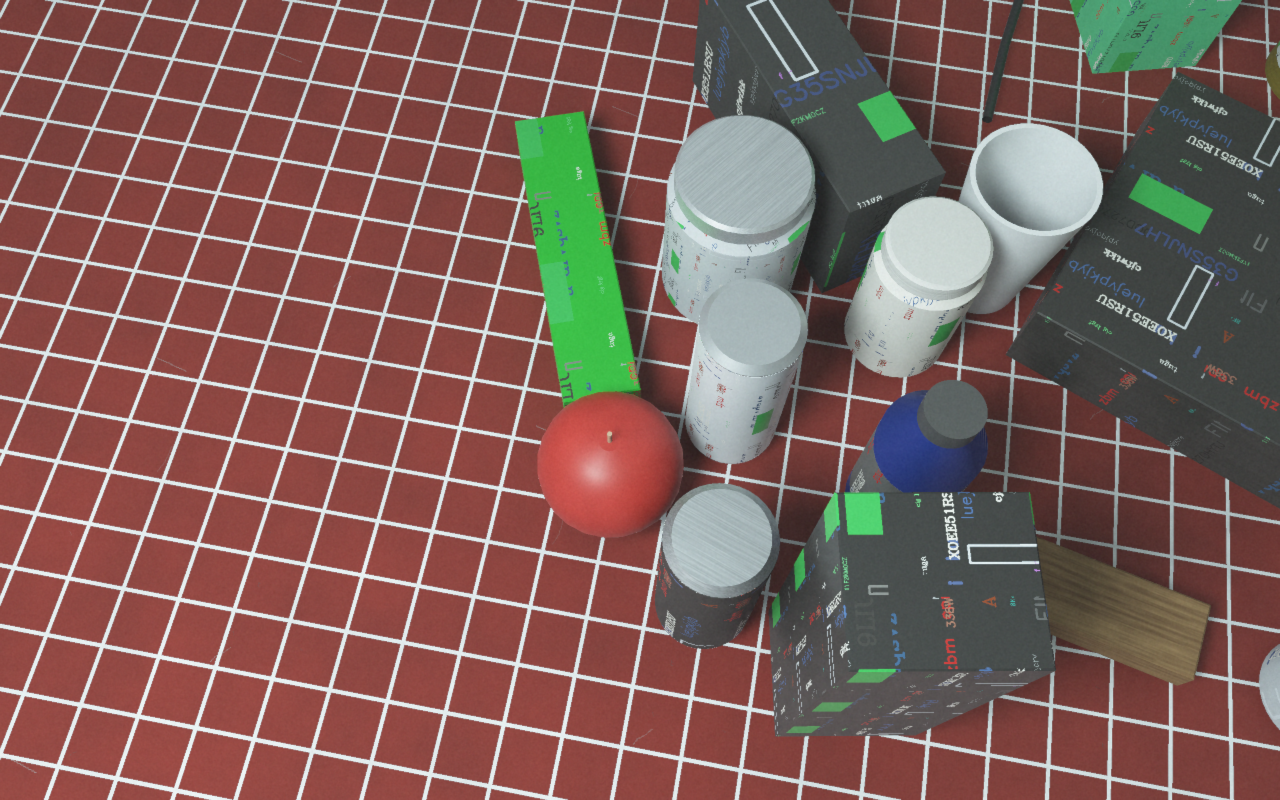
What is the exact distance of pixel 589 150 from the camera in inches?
27.50

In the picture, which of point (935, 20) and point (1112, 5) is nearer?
point (1112, 5)

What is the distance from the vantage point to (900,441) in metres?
0.554

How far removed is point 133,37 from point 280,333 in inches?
10.10

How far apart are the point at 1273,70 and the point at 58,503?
0.818 metres

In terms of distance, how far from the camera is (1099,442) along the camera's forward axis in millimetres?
669

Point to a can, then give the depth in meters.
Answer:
[714,563], 0.501 meters

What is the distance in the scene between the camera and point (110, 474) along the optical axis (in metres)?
0.653

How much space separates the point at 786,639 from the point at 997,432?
0.670ft

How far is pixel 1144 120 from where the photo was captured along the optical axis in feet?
2.434

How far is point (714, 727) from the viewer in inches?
23.77

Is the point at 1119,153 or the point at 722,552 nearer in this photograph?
the point at 722,552

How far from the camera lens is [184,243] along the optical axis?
0.712m

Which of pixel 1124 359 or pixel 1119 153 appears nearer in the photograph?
pixel 1124 359

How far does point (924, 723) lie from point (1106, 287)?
271 mm

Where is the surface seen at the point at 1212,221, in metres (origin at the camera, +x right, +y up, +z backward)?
(0.334, 0.104, -0.661)

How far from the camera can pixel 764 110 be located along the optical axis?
26.36 inches

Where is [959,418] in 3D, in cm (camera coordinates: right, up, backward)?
(14.9, -0.9, -52.8)
